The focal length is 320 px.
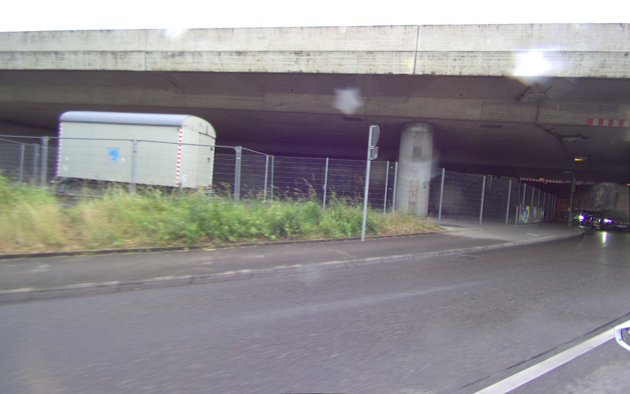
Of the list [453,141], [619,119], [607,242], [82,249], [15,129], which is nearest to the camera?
[82,249]

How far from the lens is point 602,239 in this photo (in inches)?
492

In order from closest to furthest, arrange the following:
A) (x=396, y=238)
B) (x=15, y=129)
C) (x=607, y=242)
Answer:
(x=396, y=238), (x=607, y=242), (x=15, y=129)

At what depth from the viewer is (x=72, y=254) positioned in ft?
19.9

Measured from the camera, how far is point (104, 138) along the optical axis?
1132cm

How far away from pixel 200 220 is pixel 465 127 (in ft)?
45.6

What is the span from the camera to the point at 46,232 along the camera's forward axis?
6279mm

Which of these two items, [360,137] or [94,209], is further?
[360,137]

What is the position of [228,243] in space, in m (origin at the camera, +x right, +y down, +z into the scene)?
(-2.06, 0.98, 7.51)

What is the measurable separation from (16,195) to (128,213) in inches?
87.7

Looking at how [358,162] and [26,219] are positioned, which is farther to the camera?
[358,162]

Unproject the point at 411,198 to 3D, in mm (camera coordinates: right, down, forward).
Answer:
(4480, -29, 15415)

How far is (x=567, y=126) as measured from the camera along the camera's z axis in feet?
46.0

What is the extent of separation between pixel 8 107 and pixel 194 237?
24.0 meters

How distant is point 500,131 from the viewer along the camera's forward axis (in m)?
16.3

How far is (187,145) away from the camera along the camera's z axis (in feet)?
36.7

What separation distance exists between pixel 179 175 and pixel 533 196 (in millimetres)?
21289

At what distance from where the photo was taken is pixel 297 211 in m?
8.68

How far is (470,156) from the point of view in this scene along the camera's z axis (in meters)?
28.3

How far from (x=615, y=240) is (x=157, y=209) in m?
16.1

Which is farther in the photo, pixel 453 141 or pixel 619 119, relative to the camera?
pixel 453 141

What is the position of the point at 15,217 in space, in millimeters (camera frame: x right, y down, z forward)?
(-5894, 342, 6298)

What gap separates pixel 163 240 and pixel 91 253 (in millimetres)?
1276
